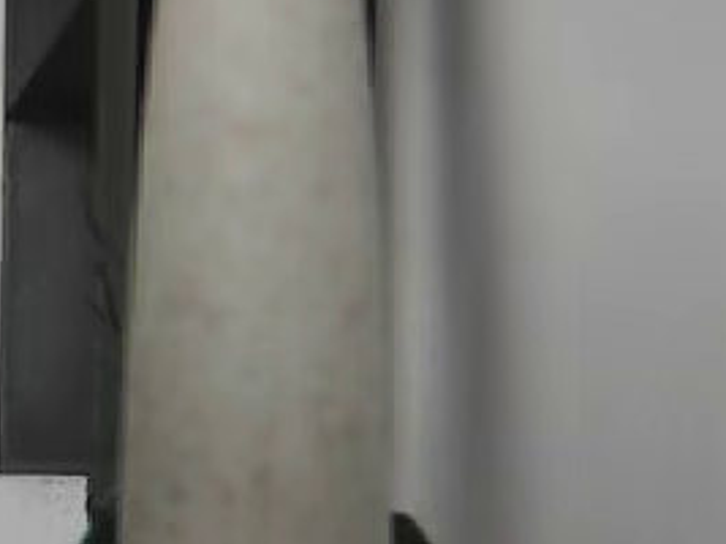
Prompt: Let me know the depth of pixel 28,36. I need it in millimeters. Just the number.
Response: 257

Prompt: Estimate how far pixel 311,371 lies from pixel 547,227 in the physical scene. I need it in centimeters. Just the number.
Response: 21.1

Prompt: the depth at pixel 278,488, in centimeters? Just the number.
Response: 8.7

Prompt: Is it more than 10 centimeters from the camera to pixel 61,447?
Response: yep

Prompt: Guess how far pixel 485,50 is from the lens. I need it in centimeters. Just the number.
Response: 29.5

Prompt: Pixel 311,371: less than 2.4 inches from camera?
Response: nope

